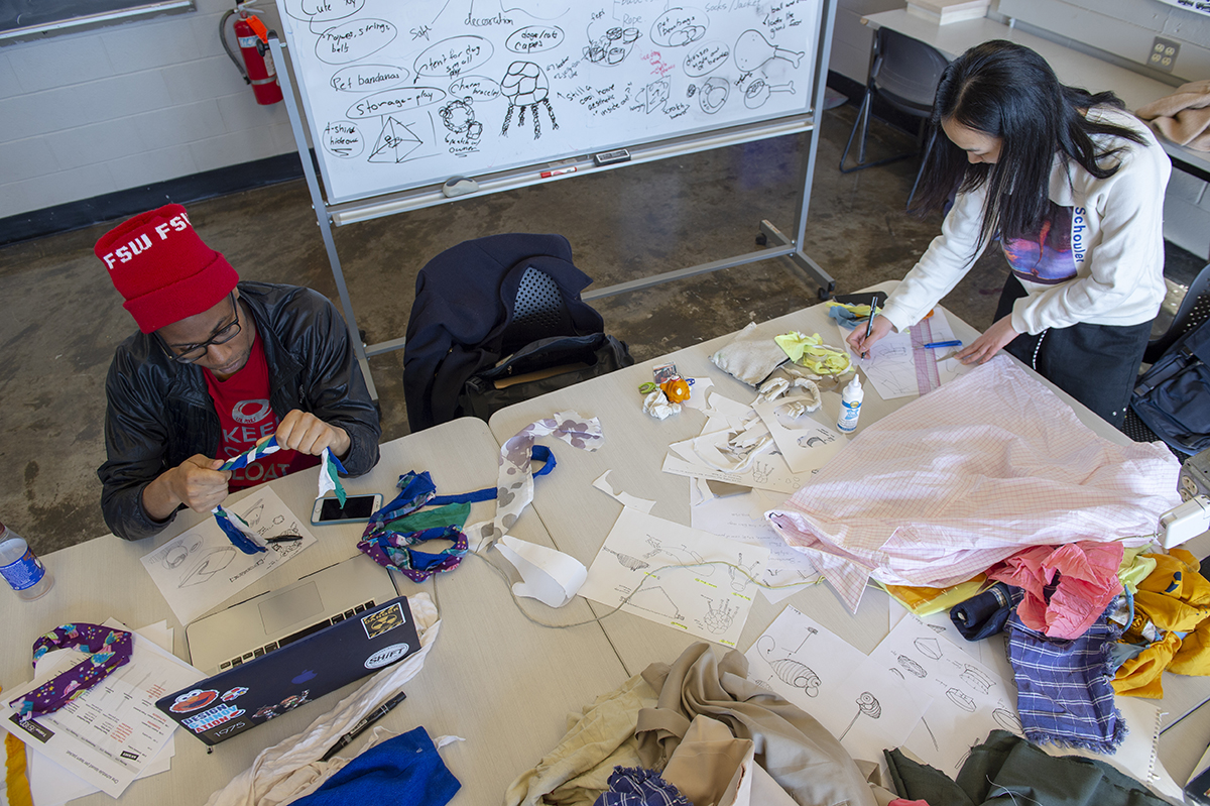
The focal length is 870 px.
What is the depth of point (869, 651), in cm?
125.9
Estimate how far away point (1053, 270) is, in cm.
163.6
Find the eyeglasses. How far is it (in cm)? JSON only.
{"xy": [204, 346], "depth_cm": 138.7}
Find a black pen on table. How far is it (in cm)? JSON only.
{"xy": [363, 725], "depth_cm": 119.4}
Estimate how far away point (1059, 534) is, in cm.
124.2
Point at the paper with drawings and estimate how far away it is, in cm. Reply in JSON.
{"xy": [677, 587], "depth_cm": 134.4}
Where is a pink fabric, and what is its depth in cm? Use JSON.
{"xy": [972, 486], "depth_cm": 136.8}
